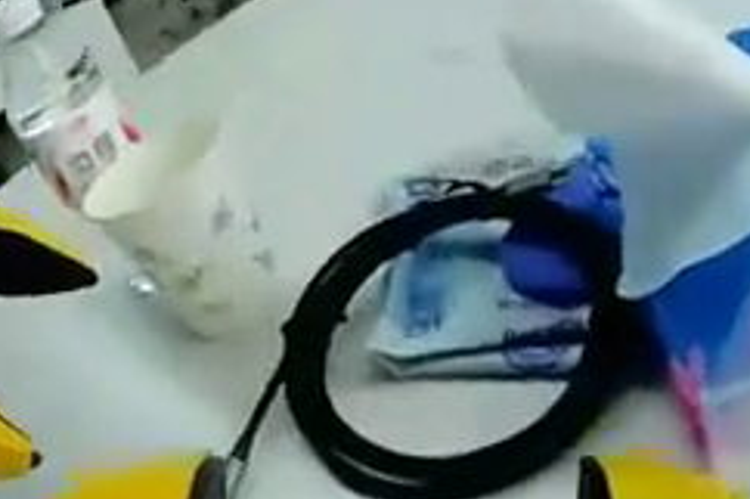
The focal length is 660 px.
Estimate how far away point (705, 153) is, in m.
0.161
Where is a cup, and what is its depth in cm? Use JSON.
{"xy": [165, 203], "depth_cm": 25.2}
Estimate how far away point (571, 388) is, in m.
0.191
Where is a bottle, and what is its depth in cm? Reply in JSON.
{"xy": [63, 110], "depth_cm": 29.6}
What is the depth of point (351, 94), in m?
0.480
